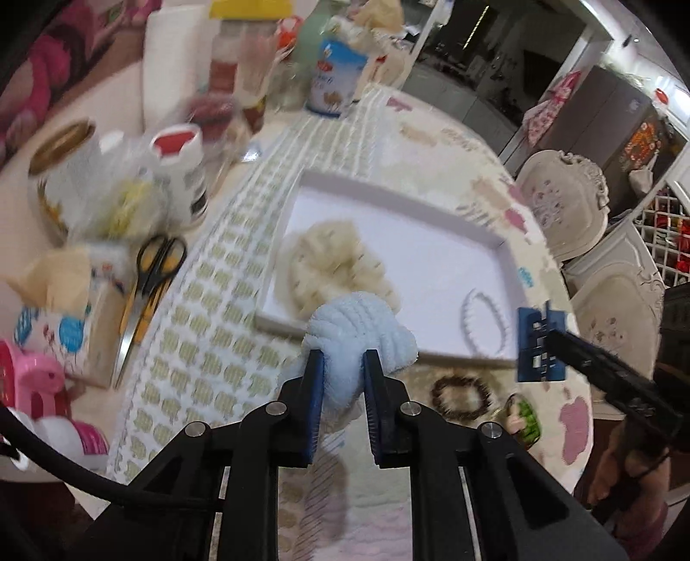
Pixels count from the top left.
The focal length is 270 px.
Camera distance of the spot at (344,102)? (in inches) Around 18 inches.
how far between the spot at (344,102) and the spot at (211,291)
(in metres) ~0.47 metres
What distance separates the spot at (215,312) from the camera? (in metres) It's 0.22 metres away.
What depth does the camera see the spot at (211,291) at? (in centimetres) 23 centimetres.
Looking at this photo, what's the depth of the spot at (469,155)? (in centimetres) About 61 centimetres from the camera.
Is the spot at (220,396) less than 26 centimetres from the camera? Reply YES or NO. YES
